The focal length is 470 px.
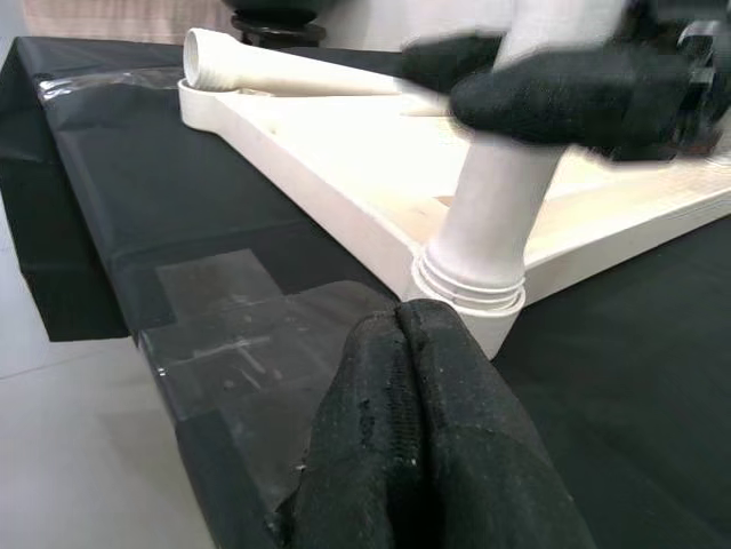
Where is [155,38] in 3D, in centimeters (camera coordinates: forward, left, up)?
(133.3, 63.0, 69.5)

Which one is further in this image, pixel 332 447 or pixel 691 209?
pixel 691 209

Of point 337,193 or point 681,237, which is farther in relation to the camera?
point 681,237

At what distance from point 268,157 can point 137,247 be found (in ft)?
0.403

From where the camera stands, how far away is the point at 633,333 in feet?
0.919

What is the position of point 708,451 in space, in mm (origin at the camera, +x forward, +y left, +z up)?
(214, -154, -79)

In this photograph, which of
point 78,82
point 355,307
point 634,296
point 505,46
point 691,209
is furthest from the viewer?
point 78,82

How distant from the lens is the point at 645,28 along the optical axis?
142 mm

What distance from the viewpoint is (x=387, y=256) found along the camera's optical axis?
10.15 inches

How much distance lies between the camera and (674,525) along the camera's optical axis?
18.0 cm

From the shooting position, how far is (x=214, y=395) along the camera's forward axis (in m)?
0.188

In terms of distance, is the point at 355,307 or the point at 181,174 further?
the point at 181,174

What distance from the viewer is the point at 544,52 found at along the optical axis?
0.130 meters

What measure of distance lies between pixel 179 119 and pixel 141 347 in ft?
0.963

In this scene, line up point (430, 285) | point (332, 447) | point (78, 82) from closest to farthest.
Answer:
point (332, 447), point (430, 285), point (78, 82)

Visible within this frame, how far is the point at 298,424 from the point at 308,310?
0.071 meters

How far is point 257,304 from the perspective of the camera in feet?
0.783

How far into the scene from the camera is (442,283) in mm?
201

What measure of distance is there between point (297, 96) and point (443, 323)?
43.0cm

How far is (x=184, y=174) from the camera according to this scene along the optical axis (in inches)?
13.45

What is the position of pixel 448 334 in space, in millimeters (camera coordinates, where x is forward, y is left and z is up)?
(78, -12, -9)

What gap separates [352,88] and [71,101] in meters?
0.267

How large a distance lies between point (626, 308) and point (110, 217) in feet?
1.077
